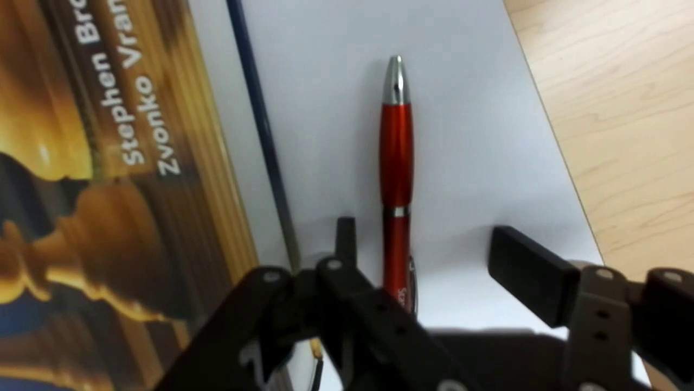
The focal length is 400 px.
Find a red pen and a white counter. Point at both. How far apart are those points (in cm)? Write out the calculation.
Red pen: at (396, 158), depth ~ 14.5 cm
White counter: at (455, 158), depth ~ 15.1 cm
Gap in the image plane ~ 2.3 cm
Depth gap = 15.1 - 14.5 = 0.6 cm
Distance = sqrt(gap in the image plane**2 + depth gap**2) = sqrt(2.3**2 + 0.6**2) = 2.4 cm
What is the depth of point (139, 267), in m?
0.146
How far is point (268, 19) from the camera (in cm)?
14.3
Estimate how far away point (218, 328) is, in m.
0.095
